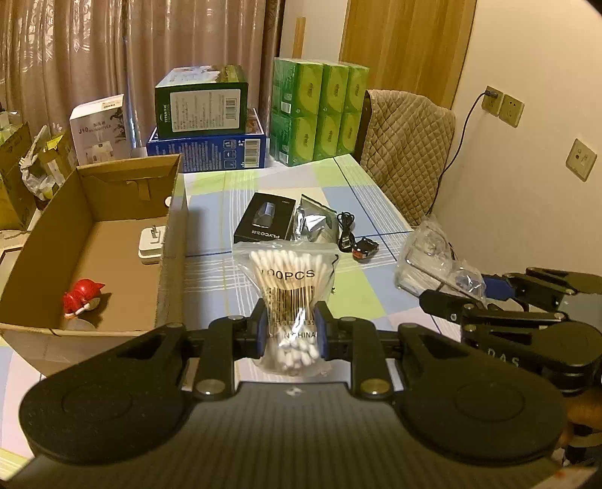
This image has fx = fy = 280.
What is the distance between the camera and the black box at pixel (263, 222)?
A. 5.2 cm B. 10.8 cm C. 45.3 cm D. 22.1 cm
C
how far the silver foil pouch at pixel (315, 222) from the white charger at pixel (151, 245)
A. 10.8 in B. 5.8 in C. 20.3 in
A
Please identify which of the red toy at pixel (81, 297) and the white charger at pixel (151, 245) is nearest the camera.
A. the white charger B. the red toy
B
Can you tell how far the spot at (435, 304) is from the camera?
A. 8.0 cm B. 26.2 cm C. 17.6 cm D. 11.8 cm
C
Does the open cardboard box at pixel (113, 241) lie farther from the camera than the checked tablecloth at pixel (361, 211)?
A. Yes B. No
B
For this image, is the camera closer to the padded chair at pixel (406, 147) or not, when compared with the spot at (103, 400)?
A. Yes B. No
B
